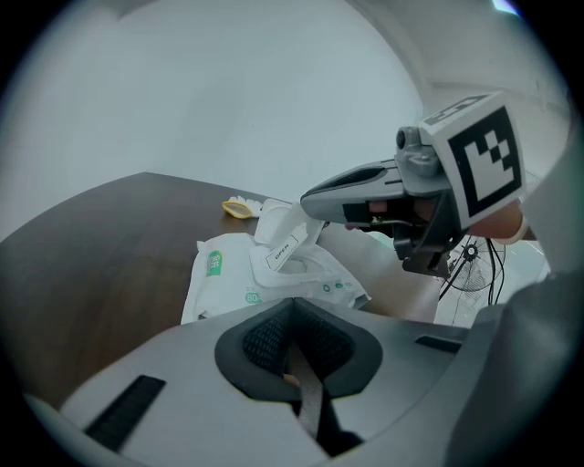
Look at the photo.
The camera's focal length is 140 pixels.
Is the distance from the camera to point (215, 195) smaller than the distance from the camera to point (338, 281)? (yes/no) no
How big is the depth gap between point (189, 183) and point (278, 291)? (in centimeters) No need to be exact. Say it as you would aloud. thirty-six centimetres
Give the 3D distance separating point (189, 183) and point (215, 195). (in centimeters) No need to be exact. Say it as you would aloud. seventeen centimetres
How far into the scene is point (262, 132), counting from the camera? (in centimeters) No need to be exact. Say it as you would aloud. sixty-one centimetres
Is point (356, 119) nearer than 50 centimetres to the camera or not? (yes/no) no
Check whether the distance from the camera to point (219, 170) exceeds 100 centimetres. (yes/no) no
